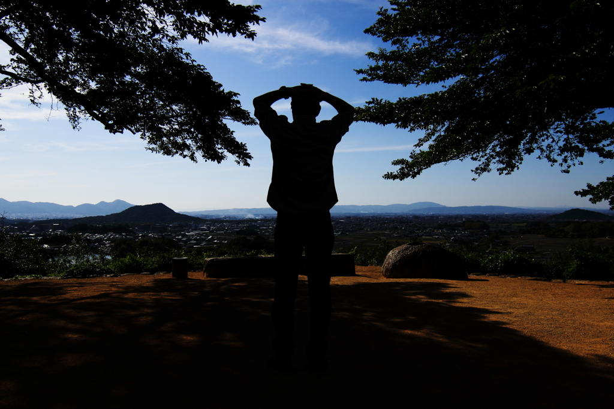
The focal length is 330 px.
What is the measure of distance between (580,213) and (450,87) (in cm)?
5137

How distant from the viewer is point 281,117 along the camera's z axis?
2621 millimetres

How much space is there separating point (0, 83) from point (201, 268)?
721 centimetres

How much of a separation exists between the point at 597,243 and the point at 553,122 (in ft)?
34.3

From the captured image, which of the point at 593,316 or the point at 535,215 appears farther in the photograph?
the point at 535,215

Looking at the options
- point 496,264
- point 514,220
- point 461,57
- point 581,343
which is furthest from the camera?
point 514,220

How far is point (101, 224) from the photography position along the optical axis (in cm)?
2714

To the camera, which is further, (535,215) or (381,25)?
(535,215)

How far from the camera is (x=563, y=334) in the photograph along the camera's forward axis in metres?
3.51

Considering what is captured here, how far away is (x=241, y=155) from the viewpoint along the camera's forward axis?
926 centimetres

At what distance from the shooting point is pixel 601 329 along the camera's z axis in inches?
147

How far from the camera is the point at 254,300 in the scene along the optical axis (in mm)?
5176

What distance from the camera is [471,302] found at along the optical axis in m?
5.38

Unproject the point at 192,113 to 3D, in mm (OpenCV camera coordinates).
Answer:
(-2884, -2281, 8359)

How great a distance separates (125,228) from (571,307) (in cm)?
2750

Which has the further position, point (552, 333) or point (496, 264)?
point (496, 264)

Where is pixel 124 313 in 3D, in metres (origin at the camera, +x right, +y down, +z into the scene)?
(-2.25, 1.35, 4.11)

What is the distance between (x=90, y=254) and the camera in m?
14.8

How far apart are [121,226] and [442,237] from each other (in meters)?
24.2

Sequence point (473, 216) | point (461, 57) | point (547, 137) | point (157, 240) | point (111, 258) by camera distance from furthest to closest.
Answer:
point (473, 216) > point (157, 240) > point (111, 258) > point (547, 137) > point (461, 57)

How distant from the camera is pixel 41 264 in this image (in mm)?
10633

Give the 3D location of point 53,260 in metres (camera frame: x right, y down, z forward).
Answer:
(-9.45, 2.09, 12.42)

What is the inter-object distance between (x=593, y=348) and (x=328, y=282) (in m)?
2.63
